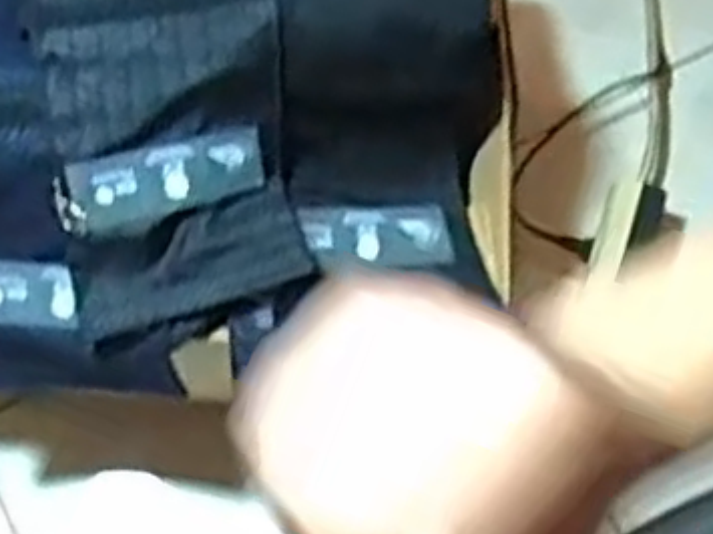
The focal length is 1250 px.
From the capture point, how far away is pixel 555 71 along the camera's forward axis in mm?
1078

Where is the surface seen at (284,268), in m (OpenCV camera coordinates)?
(-0.043, 0.001, 0.737)

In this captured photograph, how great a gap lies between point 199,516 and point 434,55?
0.376 metres

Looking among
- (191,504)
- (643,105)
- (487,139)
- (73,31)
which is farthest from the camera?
(643,105)

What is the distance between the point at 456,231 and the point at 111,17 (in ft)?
0.839

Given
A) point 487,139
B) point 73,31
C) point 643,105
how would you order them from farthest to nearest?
point 643,105 > point 487,139 > point 73,31

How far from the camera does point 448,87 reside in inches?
30.66

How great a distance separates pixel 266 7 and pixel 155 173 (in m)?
0.116

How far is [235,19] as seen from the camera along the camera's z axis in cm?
71.5

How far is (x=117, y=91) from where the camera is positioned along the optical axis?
709mm

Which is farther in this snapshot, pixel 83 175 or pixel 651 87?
pixel 651 87

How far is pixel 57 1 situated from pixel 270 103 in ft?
0.451

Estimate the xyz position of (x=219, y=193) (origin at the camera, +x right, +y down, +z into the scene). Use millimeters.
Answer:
(-81, -43, 729)

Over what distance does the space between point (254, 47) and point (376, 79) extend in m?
0.086

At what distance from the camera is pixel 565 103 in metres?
1.075

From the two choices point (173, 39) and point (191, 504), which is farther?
point (191, 504)

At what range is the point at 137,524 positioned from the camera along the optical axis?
0.904 meters

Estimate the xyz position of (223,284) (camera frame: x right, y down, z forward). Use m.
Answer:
(-0.078, 0.010, 0.733)

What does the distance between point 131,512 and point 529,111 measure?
47.1 cm

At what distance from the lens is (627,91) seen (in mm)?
1028

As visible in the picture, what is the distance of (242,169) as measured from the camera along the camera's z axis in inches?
28.91

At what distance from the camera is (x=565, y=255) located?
97.0 centimetres

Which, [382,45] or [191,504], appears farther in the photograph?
[191,504]
